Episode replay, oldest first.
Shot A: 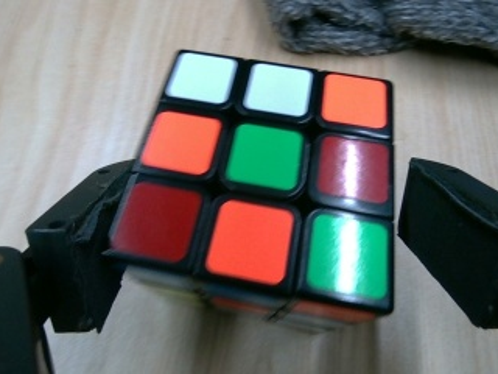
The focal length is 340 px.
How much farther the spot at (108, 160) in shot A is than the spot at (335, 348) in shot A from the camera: 1.2in.
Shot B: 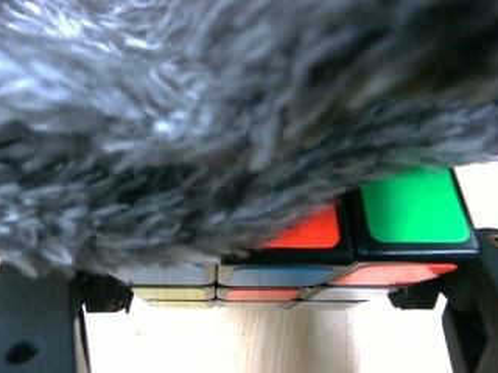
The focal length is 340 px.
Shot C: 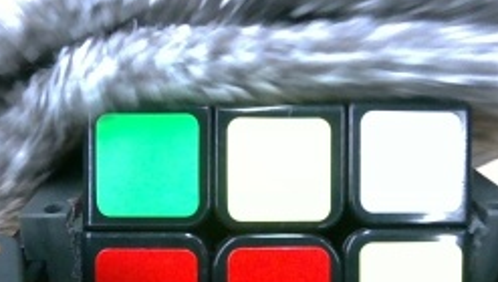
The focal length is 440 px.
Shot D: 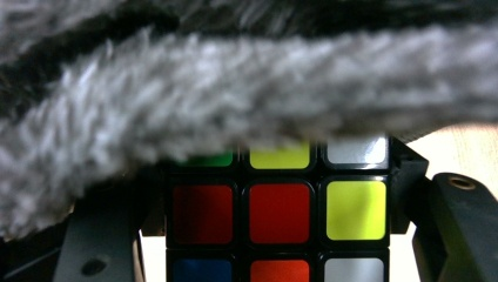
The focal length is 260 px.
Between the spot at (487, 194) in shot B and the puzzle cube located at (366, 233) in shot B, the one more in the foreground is the puzzle cube located at (366, 233) in shot B.
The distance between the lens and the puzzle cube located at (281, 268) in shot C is 2.8in.
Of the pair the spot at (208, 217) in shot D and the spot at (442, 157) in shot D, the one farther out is the spot at (442, 157) in shot D.
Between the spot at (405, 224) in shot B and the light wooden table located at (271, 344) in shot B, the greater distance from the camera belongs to the light wooden table located at (271, 344) in shot B.
